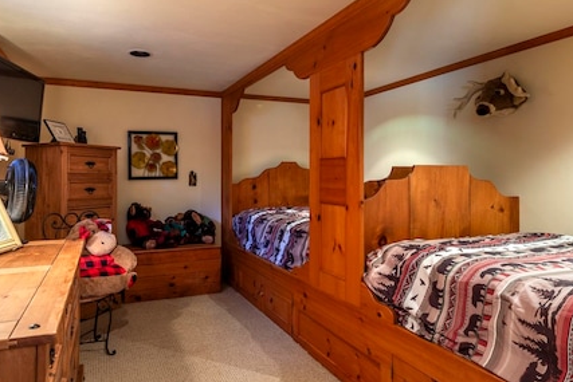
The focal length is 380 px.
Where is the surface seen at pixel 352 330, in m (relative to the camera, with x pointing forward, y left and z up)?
(2.33, -0.37, -0.81)

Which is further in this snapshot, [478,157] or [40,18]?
[478,157]

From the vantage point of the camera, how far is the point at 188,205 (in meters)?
4.33

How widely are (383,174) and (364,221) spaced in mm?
2354

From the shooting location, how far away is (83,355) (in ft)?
8.40

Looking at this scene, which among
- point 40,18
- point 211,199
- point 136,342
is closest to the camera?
point 40,18

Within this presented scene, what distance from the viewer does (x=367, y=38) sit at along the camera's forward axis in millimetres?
2136

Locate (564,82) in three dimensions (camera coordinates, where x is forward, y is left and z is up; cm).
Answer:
(290, -194, 77)

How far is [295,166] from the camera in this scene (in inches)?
189

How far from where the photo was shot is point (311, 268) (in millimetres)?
2671

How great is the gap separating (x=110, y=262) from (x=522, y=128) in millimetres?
3263

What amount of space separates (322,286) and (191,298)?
71.0 inches

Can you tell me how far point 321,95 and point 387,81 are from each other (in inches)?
74.6

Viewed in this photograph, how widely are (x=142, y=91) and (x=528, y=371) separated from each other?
12.8 ft

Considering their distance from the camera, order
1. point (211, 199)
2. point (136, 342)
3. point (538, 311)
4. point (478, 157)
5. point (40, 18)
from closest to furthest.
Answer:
point (538, 311) < point (40, 18) < point (136, 342) < point (478, 157) < point (211, 199)

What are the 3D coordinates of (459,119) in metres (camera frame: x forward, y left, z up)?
(3.63, -1.54, 0.65)

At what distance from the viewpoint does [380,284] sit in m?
2.14

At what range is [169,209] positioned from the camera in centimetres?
422

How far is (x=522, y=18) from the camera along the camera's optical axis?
260cm

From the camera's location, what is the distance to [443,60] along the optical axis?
3.48 metres

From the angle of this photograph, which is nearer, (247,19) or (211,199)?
(247,19)

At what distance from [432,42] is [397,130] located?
1357 mm

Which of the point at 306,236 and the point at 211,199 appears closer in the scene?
the point at 306,236
